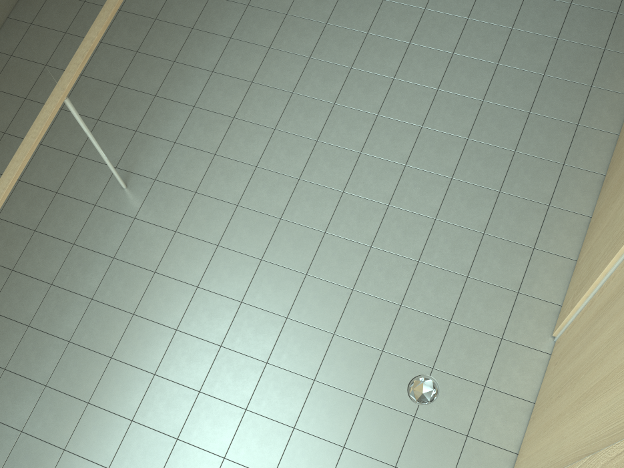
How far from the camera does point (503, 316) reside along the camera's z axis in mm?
3469

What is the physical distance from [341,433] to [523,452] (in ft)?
3.37

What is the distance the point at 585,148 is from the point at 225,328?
263cm

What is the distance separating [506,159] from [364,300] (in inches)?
53.6

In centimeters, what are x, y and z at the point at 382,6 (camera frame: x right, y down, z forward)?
(52, -160, 486)

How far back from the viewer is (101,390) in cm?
349

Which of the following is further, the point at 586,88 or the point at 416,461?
the point at 586,88

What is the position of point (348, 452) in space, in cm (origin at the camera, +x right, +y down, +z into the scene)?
(21, 124, 312)

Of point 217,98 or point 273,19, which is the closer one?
point 217,98

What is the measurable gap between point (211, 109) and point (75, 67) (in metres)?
1.10

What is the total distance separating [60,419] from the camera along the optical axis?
3.41 meters

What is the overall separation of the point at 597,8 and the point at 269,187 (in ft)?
8.69

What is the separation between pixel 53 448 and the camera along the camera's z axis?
332 cm

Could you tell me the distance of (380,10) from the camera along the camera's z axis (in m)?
4.84

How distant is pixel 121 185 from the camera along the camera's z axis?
4252 mm

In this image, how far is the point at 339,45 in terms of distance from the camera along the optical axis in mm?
4717

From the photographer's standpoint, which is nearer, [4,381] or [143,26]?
[4,381]

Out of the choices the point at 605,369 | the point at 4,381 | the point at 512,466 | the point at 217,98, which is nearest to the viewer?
the point at 605,369

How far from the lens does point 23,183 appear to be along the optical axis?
439 cm

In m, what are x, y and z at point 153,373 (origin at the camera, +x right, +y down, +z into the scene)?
(-1.01, 0.85, 3.51)

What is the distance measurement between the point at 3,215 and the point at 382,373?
293 cm

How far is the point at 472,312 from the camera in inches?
138

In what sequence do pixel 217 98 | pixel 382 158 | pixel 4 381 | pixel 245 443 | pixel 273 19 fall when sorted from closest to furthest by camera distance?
pixel 245 443
pixel 4 381
pixel 382 158
pixel 217 98
pixel 273 19
